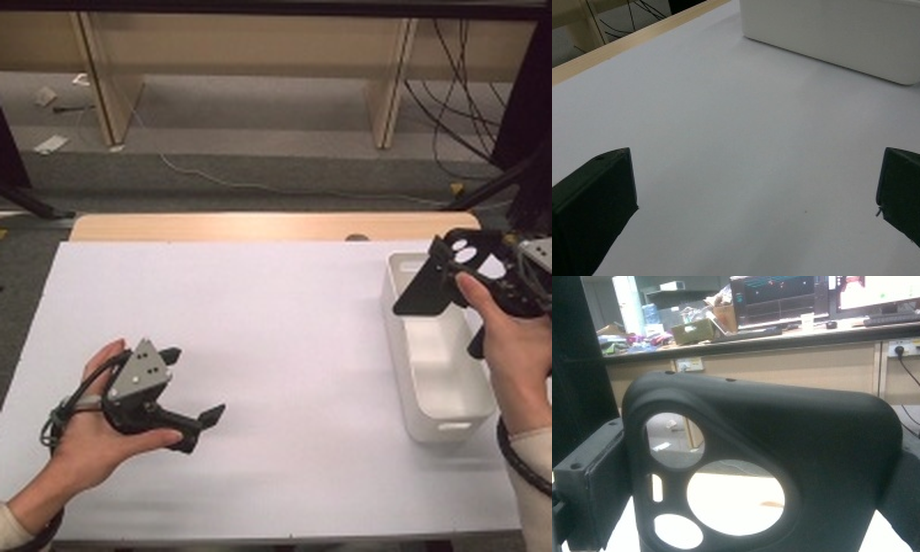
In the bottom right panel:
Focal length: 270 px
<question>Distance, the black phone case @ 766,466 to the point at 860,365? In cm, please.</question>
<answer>155.3cm.</answer>
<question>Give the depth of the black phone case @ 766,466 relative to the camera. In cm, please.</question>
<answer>7.8cm.</answer>
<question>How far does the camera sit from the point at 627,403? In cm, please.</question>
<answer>7.5cm.</answer>
